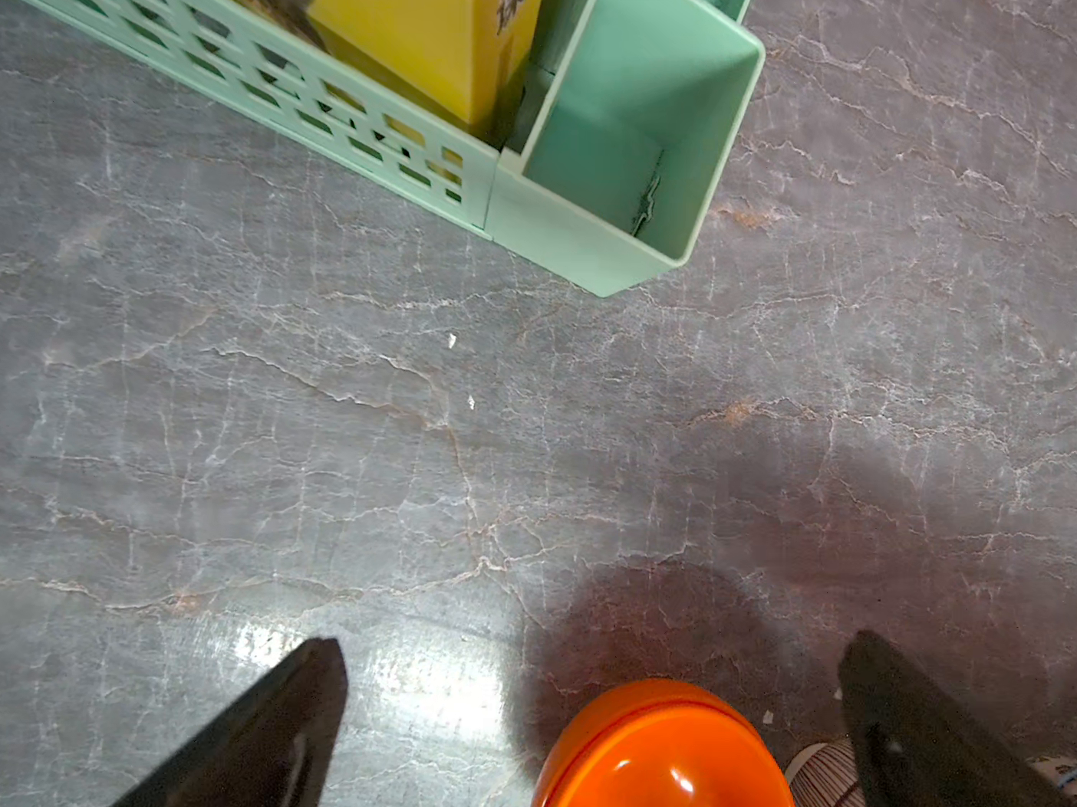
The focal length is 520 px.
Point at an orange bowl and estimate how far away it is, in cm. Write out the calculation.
Position in the image: (659, 761)
Edges: (549, 754), (770, 754)
Size in the image = 770 − 549 = 221 px
Actual size ≈ 9.2 cm
Depth = focal length × actual size ÷ size in the image = 520 × 9.2 ÷ 221 = 21.6 cm
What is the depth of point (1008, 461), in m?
0.33
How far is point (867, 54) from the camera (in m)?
0.30
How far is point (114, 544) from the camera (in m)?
0.21
